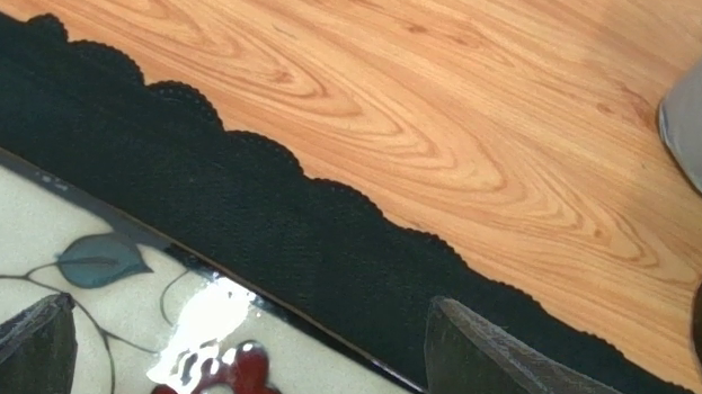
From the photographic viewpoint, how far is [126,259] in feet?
0.741

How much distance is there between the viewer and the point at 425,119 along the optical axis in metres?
0.329

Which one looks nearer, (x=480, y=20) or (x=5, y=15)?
(x=5, y=15)

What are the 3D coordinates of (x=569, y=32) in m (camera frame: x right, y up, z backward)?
(0.109, 0.083, -0.391)

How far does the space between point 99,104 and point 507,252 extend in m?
0.171

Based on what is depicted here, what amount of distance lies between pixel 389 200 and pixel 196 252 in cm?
9.5

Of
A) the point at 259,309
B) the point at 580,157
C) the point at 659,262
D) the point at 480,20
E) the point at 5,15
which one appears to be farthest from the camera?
the point at 480,20

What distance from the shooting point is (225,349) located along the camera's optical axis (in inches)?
8.76

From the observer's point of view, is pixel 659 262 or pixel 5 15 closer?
pixel 5 15

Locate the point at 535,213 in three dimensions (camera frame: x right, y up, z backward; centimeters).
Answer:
(7.6, -0.7, -31.8)

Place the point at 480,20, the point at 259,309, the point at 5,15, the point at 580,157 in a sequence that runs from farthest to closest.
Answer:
the point at 480,20
the point at 580,157
the point at 5,15
the point at 259,309

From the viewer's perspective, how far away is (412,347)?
0.828ft

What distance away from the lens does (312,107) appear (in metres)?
0.314

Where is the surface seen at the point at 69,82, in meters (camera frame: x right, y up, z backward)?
(-0.109, 0.045, -0.273)

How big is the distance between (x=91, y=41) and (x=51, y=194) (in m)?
0.097

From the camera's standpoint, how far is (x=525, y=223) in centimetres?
31.3

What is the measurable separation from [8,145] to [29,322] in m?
0.151

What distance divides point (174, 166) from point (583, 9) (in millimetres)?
247

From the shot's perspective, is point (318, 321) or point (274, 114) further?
point (274, 114)

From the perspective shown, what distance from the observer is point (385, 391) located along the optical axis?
227 mm

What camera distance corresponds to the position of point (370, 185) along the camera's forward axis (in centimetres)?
30.0

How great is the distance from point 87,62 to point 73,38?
1.8 centimetres

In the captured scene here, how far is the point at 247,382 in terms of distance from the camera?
22.0cm
